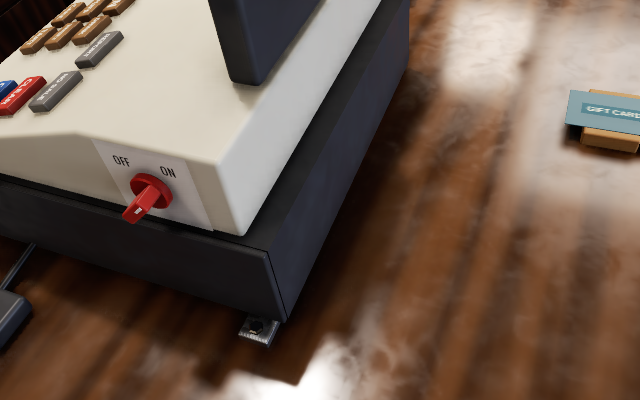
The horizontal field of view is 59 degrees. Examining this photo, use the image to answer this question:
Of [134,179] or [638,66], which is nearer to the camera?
[134,179]

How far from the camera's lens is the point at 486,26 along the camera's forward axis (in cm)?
69.7

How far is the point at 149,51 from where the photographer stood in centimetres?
42.2

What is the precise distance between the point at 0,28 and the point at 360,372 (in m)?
1.633

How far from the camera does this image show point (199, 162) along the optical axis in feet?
1.117

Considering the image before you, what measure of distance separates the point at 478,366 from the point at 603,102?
312 millimetres

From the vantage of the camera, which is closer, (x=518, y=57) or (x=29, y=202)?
(x=29, y=202)

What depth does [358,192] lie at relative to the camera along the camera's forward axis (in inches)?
21.28

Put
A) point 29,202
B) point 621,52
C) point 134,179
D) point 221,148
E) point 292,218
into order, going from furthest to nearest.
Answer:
point 621,52 > point 29,202 > point 292,218 > point 134,179 > point 221,148

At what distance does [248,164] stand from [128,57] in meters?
0.143

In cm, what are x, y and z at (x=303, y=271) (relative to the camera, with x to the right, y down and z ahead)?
(-1.4, 5.9, 46.1)

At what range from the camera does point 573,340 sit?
0.421 metres

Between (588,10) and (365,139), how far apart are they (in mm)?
367

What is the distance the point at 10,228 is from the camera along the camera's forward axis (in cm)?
51.8

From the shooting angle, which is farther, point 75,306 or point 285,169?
point 75,306

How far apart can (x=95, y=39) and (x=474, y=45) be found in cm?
42.6

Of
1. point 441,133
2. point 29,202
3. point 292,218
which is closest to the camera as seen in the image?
point 292,218

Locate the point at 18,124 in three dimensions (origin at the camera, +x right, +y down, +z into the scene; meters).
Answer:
(-0.223, -0.056, 0.415)

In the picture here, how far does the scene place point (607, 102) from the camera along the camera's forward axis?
0.560 meters

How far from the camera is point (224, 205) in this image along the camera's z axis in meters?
0.366

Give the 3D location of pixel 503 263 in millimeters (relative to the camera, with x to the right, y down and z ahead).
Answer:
(154, 53, 471)

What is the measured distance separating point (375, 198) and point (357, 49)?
14.0cm

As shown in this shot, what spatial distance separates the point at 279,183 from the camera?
42.1 cm
